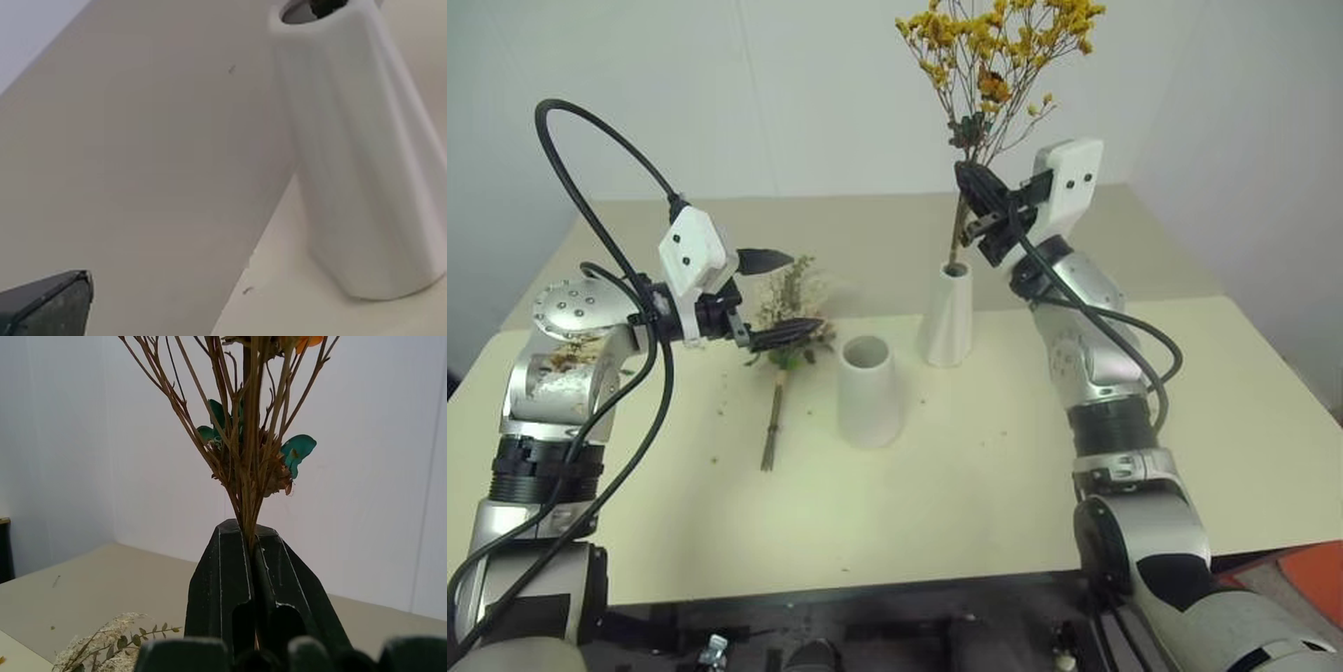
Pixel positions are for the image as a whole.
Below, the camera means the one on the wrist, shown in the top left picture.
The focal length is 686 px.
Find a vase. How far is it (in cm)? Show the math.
Position in the image: (363, 146)
Edges: (298, 166), (427, 114)
Size in pixels = sqrt((427 - 298)**2 + (166 - 114)**2) = 139 px
True size ~ 6.0 cm
Distance = focal length * true size / size in pixels = 686 * 6.0 / 139 = 29.6 cm
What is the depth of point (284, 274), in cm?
38.1
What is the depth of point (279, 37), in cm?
26.7
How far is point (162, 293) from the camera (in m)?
0.410
